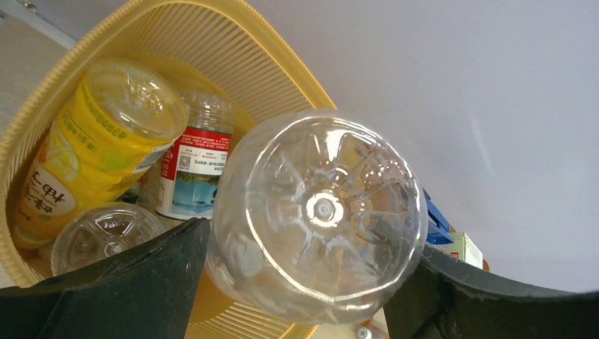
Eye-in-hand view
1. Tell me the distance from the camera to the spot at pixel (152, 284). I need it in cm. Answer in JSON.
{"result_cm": 9.3}
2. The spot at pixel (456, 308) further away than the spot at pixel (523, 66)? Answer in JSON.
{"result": false}
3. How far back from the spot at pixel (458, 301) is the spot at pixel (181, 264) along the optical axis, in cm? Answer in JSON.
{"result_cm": 4.8}
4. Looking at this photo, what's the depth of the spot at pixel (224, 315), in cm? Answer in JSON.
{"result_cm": 26.5}
